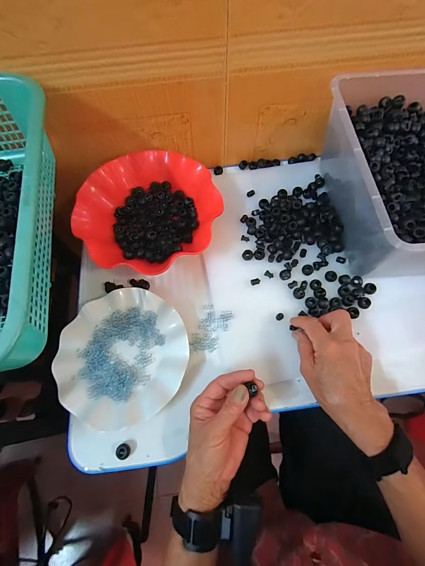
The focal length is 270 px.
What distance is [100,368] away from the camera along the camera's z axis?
0.382m

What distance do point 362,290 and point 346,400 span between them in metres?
0.182

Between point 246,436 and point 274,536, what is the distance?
0.158m

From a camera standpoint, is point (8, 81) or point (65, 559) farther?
point (65, 559)

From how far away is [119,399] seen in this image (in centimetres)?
36.0

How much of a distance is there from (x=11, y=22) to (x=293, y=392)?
56.8cm

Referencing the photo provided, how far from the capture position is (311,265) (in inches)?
17.00

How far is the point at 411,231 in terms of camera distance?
34.3 cm

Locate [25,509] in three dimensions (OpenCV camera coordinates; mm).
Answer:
(-577, 700, 832)

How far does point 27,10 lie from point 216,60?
0.724 feet

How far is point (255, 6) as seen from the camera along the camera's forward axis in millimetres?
319

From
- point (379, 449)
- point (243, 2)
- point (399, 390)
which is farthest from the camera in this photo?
point (399, 390)

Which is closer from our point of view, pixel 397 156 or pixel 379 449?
pixel 379 449

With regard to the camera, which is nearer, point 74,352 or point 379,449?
point 379,449

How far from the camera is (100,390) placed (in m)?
0.369

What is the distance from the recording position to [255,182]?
503mm

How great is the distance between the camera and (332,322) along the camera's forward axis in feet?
1.144

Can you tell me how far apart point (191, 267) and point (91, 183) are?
21.7 cm

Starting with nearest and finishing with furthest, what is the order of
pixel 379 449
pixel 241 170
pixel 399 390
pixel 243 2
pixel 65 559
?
pixel 379 449 < pixel 243 2 < pixel 399 390 < pixel 241 170 < pixel 65 559

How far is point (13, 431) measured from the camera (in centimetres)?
97.8

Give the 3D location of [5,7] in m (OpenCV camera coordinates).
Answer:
(-0.228, -0.303, 0.296)

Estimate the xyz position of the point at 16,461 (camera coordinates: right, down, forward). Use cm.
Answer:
(-65.9, 60.0, 90.6)
